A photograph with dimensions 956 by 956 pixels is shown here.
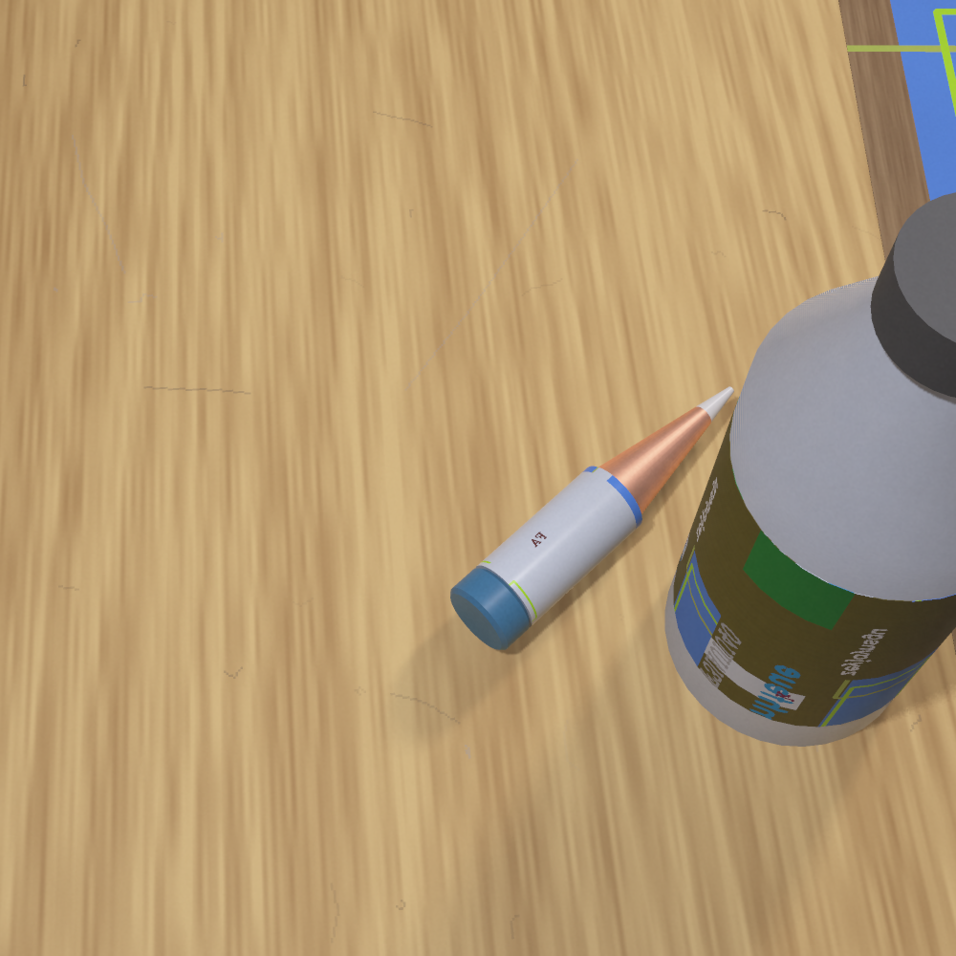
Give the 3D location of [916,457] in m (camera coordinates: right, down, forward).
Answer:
(0.070, -0.003, 0.236)

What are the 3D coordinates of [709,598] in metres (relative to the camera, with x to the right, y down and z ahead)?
(0.048, 0.025, 0.304)

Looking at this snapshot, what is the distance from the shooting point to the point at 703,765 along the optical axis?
13.18 inches

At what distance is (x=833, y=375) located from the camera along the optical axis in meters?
0.242

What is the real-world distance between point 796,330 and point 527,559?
10.1cm

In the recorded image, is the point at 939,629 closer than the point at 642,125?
Yes

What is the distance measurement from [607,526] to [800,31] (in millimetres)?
184

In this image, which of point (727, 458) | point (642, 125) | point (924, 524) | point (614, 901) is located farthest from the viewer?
point (642, 125)

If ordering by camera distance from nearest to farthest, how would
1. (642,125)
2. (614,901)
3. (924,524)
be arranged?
(924,524) → (614,901) → (642,125)

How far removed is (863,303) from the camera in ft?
0.792

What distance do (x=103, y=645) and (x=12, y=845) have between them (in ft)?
0.160

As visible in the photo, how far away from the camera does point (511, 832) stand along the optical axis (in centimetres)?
32.7

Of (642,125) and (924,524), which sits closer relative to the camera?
(924,524)

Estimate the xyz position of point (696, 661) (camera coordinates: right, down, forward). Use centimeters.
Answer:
(4.9, 4.1, 32.8)

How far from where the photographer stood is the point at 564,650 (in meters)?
0.346

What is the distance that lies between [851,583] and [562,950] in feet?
0.364

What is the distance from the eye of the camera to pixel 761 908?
320 mm

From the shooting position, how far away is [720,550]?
0.948 feet

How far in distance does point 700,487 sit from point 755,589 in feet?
0.288

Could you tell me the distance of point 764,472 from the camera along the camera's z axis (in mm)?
255

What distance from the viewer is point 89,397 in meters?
0.374

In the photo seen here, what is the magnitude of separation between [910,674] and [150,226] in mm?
228
